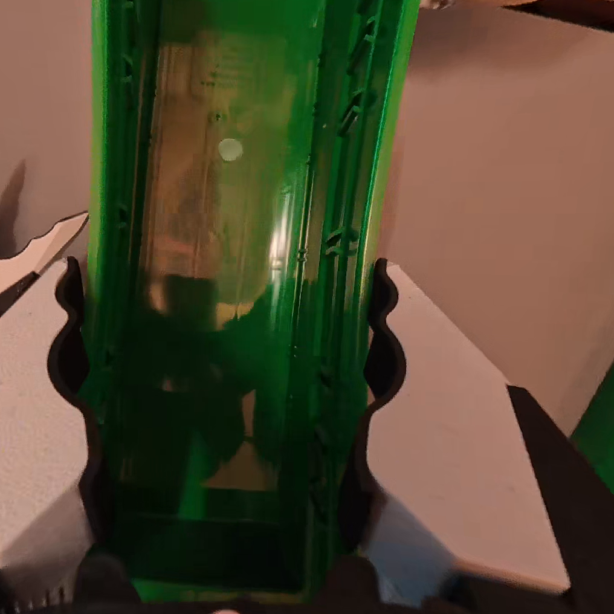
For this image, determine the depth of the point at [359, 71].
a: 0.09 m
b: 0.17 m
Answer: b
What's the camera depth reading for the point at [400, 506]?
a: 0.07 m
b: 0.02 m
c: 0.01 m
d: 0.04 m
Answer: a
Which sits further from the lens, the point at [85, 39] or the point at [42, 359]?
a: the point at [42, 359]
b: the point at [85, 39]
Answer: b
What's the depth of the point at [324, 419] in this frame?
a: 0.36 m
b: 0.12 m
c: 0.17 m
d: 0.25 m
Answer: c
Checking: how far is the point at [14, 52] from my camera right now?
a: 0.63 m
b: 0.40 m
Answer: b
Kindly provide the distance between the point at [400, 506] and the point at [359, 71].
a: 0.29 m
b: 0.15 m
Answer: b
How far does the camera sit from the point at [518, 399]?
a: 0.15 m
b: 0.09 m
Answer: b
